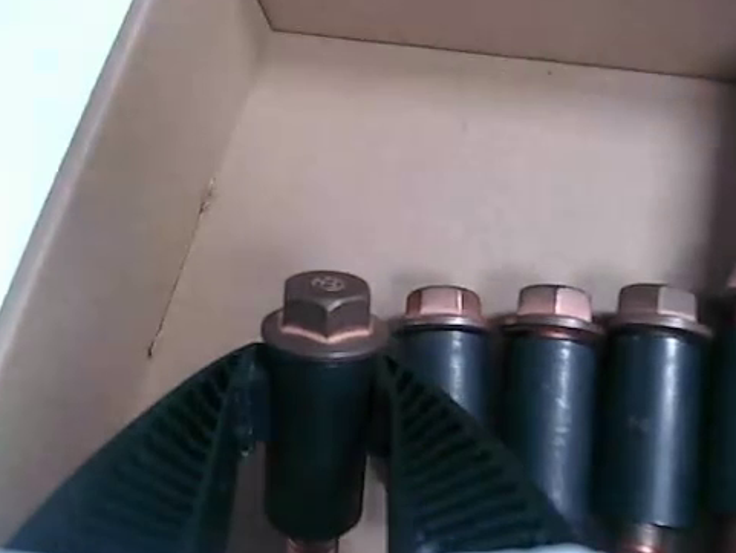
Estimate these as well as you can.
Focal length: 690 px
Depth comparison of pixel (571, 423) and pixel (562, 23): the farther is pixel (562, 23).
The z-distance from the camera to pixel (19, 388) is 12.6 cm.
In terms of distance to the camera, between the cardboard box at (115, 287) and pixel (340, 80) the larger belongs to pixel (340, 80).
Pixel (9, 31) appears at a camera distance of 21.1 cm.
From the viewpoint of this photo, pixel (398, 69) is 18.6 cm away.
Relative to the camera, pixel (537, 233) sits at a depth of 16.6 cm.
